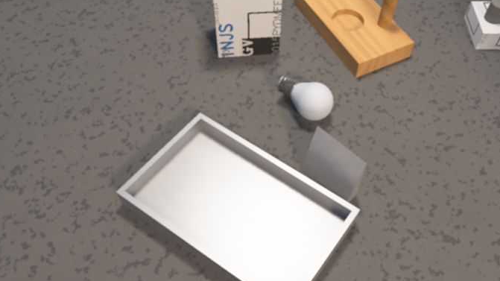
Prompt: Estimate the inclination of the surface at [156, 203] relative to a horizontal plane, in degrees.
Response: 0

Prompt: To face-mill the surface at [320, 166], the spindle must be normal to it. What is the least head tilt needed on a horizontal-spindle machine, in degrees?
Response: 17

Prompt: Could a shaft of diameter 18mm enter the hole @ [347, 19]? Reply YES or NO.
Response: YES

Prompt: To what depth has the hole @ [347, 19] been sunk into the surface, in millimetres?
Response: 7

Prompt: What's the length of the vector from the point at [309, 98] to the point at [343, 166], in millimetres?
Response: 78

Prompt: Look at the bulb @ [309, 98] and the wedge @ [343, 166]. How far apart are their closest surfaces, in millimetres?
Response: 37

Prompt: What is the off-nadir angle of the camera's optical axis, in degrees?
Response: 36

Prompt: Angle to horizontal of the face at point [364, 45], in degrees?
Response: 0

